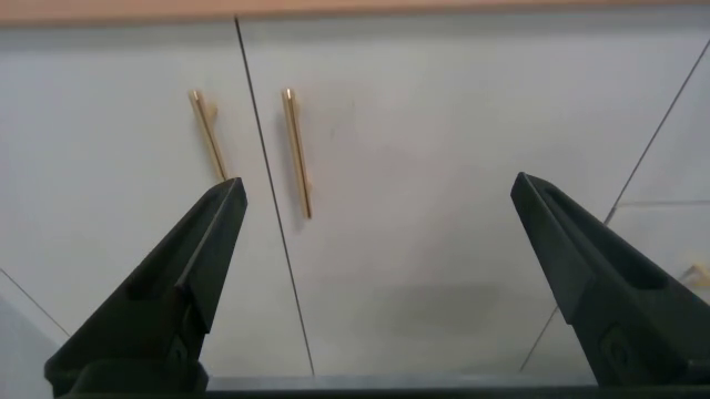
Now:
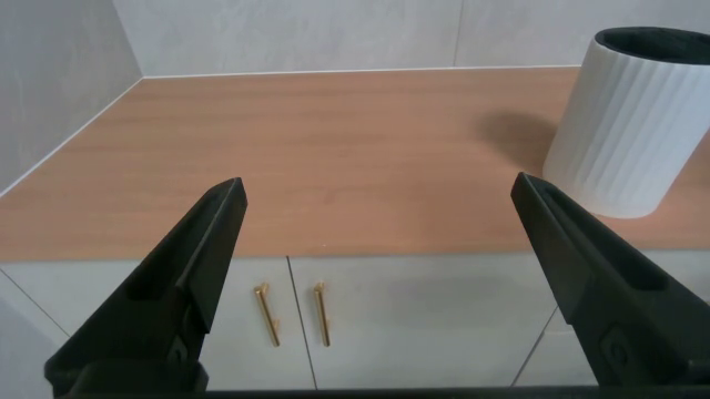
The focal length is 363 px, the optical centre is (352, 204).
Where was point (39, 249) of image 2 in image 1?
out of view
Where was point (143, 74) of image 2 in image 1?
out of view
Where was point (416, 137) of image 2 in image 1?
out of view
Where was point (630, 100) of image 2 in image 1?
out of view
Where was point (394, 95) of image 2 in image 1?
out of view
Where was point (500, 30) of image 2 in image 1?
out of view
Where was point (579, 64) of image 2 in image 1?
out of view
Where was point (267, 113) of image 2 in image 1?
out of view
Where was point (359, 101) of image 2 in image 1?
out of view
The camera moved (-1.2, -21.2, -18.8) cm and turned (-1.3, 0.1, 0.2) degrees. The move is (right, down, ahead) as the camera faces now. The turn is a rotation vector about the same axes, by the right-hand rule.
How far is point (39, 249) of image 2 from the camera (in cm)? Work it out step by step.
Match in image 1: out of view, so can't triangulate
Depth ≈ 43.8 cm
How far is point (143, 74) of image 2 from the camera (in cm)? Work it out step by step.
Match in image 1: out of view, so can't triangulate
Depth ≈ 87.6 cm
